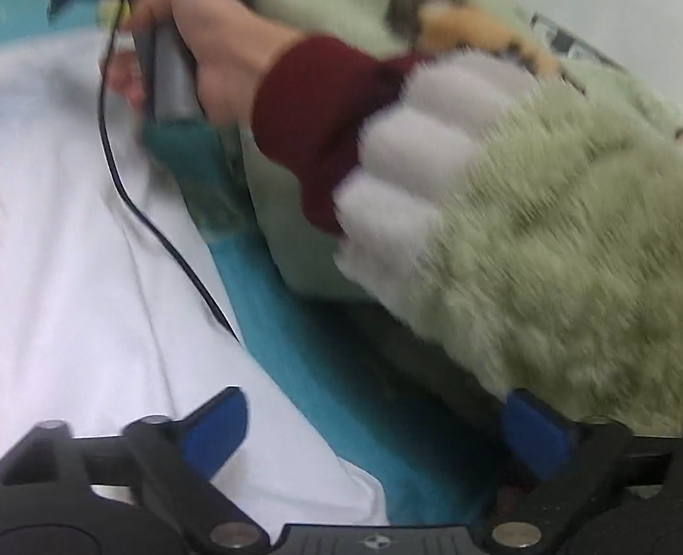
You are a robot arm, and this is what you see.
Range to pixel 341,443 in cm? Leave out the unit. 25.9
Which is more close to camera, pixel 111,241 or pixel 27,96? pixel 111,241
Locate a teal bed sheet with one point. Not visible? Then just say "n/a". 322,399
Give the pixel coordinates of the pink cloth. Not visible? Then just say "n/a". n/a
